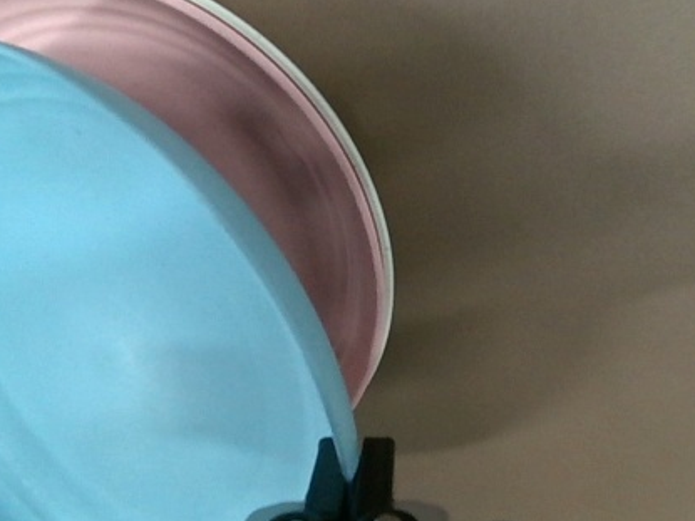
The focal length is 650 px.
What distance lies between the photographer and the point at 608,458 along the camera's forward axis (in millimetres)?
253

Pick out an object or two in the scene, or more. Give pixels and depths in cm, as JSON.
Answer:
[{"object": "beige plate", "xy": [359, 165], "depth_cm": 18.9}, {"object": "pale pink plate", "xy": [231, 81], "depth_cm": 19.6}, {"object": "light blue plate", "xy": [81, 334], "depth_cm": 22.0}]

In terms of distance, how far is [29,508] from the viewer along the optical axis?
0.241 m

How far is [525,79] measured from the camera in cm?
19.2

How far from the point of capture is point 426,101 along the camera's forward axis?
0.202m

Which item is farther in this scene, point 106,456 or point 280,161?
point 106,456

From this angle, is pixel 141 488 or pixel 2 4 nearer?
pixel 2 4

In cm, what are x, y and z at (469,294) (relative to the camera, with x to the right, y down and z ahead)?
(4.4, 1.2, 23.3)

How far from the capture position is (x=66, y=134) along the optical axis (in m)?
0.181

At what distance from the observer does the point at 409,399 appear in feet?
0.859

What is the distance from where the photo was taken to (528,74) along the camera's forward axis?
19.1 centimetres

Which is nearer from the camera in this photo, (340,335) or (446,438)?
(340,335)

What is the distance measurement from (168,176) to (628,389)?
0.179 m

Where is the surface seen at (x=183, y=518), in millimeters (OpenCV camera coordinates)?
(-54, 86, 224)

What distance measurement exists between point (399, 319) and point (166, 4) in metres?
0.132

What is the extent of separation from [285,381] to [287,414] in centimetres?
1.2

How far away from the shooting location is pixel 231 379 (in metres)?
0.200

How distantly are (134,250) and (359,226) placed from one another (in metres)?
0.066
